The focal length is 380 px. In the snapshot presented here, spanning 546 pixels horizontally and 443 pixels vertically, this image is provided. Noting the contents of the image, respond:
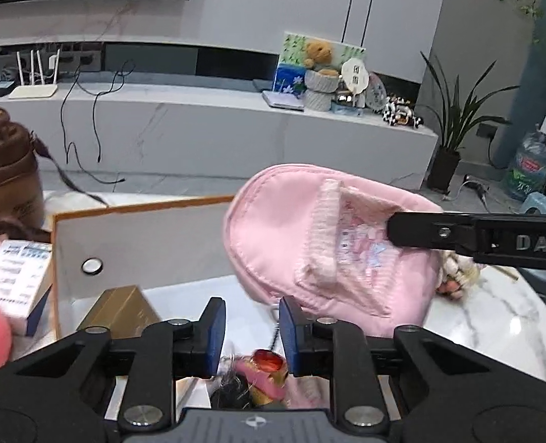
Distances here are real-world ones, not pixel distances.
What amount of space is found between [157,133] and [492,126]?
1939 mm

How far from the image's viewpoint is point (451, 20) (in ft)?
5.132

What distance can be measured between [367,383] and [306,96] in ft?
5.227

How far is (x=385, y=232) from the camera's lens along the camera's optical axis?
0.196 m

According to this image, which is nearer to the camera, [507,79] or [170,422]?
[170,422]

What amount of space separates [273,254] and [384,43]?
1721 mm

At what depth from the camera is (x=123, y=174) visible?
4.615 feet

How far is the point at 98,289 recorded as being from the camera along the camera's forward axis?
369 mm

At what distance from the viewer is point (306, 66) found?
1.480 metres

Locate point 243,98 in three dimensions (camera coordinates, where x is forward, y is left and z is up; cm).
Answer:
(149.9, 11.9, 50.8)

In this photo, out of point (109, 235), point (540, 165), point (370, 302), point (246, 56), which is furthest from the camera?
point (540, 165)

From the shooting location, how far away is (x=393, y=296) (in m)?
0.182

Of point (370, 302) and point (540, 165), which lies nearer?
point (370, 302)

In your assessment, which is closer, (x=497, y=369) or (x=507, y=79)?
(x=497, y=369)

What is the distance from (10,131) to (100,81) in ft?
3.896

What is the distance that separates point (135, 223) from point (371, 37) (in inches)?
62.98

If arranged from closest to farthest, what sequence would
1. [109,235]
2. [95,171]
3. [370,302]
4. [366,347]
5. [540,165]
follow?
[366,347] → [370,302] → [109,235] → [95,171] → [540,165]

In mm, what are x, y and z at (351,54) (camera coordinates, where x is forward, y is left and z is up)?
(1570, -363, 755)

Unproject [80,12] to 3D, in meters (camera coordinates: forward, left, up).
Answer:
(1.222, 0.778, 0.857)

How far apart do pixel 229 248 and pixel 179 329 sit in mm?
98

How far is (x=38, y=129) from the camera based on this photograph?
3.985 feet

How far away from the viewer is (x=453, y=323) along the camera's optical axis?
1.479ft

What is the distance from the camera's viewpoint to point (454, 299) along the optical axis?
493 millimetres
